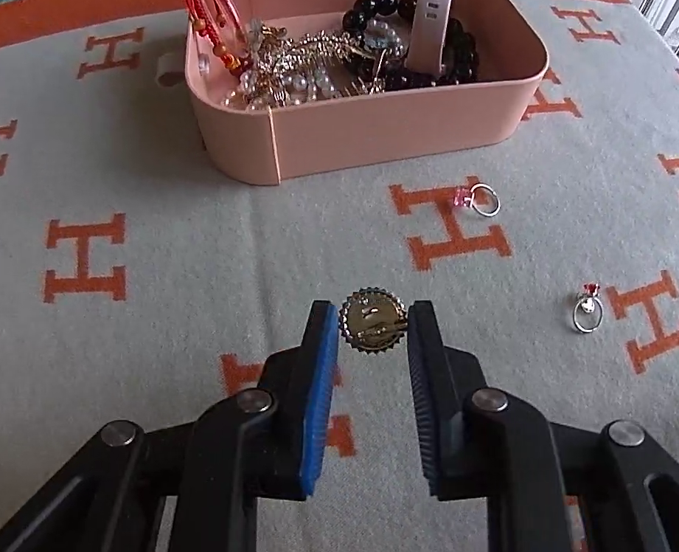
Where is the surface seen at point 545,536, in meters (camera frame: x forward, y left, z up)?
(0.052, -0.027, -0.038)

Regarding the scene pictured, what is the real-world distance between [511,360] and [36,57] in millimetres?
348

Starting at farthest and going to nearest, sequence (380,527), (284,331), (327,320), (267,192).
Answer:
(267,192)
(284,331)
(380,527)
(327,320)

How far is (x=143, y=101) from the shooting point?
0.228 metres

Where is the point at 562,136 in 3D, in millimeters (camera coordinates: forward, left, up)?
(226, -126, 75)

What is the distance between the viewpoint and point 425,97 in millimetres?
176

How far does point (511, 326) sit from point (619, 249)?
0.077m

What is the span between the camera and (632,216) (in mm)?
207

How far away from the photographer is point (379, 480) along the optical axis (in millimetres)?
160

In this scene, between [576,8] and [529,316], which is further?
[576,8]

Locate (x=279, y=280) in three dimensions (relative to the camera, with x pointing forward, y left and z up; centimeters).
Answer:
(19.0, 2.5, -0.2)

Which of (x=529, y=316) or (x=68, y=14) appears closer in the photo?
(x=529, y=316)

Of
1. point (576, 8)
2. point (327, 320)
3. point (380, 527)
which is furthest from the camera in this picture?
point (576, 8)

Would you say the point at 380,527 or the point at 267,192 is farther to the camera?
the point at 267,192

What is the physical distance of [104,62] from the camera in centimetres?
24.1

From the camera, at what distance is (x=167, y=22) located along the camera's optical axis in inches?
10.10

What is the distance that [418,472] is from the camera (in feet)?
0.528

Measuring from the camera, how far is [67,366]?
171 mm

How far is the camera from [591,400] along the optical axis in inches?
6.72

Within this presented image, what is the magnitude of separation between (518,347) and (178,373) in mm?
139

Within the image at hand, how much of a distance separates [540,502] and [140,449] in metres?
0.067

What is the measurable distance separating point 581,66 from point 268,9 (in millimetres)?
213

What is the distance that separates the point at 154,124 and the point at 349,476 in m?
0.195
